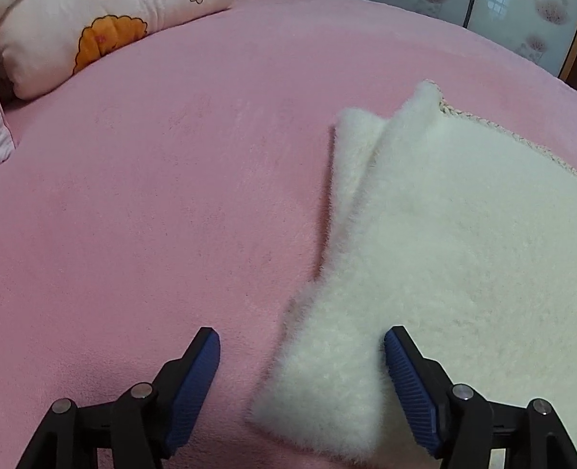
Query: What's the camera depth reading for the point at x=382, y=417?
Result: 8.6 cm
Query: What's the camera depth reading for the pink bed cover at x=130, y=220?
Result: 15.0 cm
Query: What's the camera depth reading for the point at x=170, y=92?
Result: 25.8 cm
Query: What's the camera depth reading for the white fluffy garment at x=467, y=268?
Result: 12.3 cm
Query: What's the camera depth reading for the point at x=70, y=194?
Result: 16.6 cm
Query: What's the camera depth reading for the point at x=196, y=340?
Result: 9.5 cm
